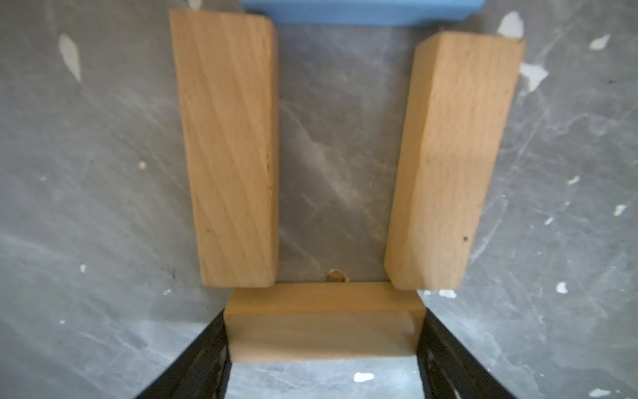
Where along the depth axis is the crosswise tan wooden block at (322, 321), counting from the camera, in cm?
8.0
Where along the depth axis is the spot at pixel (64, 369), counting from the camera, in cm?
10.5
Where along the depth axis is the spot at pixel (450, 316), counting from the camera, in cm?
10.6
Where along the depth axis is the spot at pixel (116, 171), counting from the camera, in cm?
7.9
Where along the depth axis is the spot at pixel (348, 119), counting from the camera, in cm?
7.8
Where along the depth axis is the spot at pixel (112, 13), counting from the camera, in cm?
6.5
